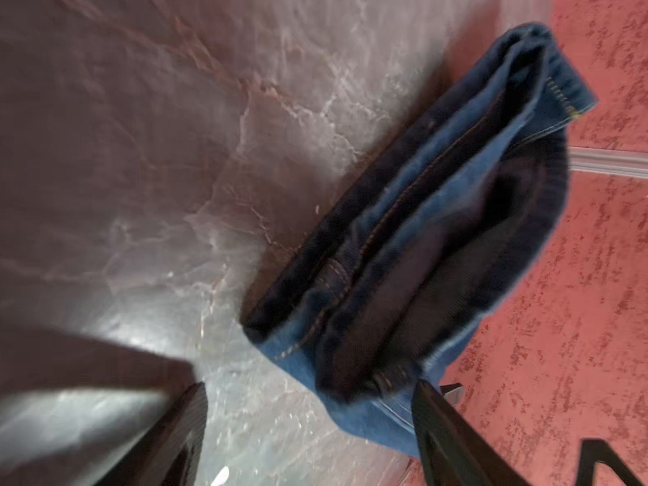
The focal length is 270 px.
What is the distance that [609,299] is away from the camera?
0.555 m

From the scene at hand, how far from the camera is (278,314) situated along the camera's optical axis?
0.111 meters

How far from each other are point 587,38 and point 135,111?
0.575 m

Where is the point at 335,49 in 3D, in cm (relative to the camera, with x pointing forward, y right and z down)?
(10.0, 0.4, -6.6)

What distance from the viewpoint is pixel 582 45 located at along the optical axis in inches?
15.93

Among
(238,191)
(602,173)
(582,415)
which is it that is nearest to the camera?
(238,191)

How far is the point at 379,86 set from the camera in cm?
12.7

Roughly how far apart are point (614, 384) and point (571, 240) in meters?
0.257

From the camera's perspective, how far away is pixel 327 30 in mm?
94

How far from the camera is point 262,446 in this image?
141 mm

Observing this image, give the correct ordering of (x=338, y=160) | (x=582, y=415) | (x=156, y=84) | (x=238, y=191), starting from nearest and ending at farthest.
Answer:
1. (x=156, y=84)
2. (x=238, y=191)
3. (x=338, y=160)
4. (x=582, y=415)

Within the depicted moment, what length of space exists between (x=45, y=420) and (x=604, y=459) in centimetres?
34.4

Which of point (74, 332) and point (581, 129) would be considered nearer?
point (74, 332)

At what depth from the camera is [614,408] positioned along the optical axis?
0.521m

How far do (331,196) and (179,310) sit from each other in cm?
7.4

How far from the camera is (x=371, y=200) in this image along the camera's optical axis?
0.437 feet

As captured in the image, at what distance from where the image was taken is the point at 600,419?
1.725 ft

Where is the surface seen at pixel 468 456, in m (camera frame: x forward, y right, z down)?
(0.066, 0.033, 0.046)

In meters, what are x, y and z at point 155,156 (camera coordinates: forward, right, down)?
(0.065, -0.042, -0.020)

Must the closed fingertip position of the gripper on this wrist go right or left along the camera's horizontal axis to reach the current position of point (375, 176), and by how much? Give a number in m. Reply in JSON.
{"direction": "right", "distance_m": 0.031}

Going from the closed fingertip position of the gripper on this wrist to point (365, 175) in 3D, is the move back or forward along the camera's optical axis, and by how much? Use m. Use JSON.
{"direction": "forward", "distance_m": 0.040}

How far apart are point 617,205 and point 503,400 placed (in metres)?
0.435

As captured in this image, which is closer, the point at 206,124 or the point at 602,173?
the point at 206,124

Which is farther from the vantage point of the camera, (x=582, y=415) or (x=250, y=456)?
(x=582, y=415)

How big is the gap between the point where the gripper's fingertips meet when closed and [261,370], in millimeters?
36

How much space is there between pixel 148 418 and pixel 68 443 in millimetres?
20

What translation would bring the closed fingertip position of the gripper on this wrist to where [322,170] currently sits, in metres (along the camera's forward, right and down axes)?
(0.019, 0.005, -0.078)
